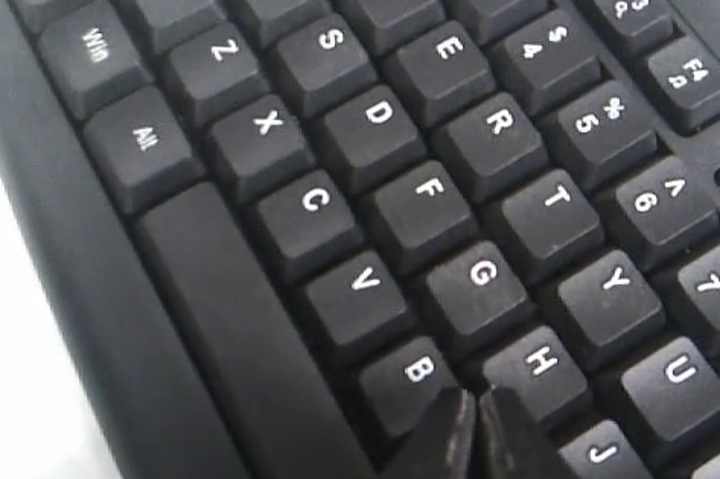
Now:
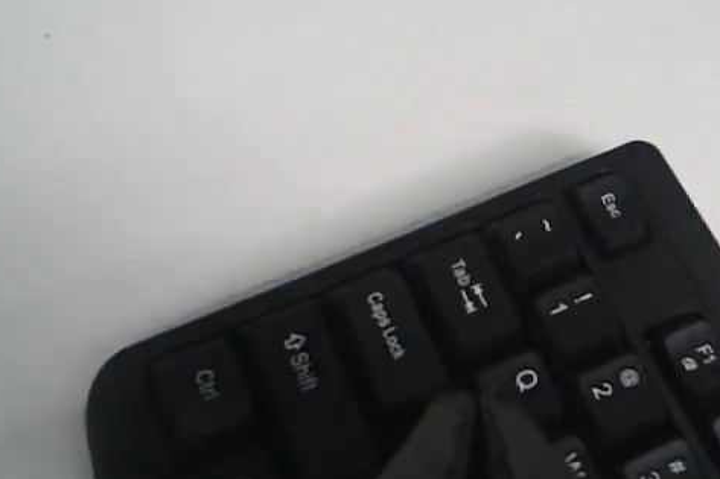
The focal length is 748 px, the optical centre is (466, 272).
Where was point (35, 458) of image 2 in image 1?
out of view
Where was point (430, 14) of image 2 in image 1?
out of view
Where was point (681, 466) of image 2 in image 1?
out of view
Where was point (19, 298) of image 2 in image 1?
out of view
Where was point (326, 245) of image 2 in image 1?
out of view
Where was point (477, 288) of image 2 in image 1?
out of view
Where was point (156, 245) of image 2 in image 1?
out of view
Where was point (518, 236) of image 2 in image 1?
out of view
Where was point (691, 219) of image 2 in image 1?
out of view
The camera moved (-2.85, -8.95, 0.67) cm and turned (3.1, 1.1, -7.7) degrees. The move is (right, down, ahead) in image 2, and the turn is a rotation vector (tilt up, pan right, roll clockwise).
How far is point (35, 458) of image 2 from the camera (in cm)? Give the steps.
Match in image 1: out of view, so can't triangulate
Depth ≈ 16.2 cm
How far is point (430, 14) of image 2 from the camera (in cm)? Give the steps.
Match in image 1: out of view, so can't triangulate
Depth ≈ 21.2 cm
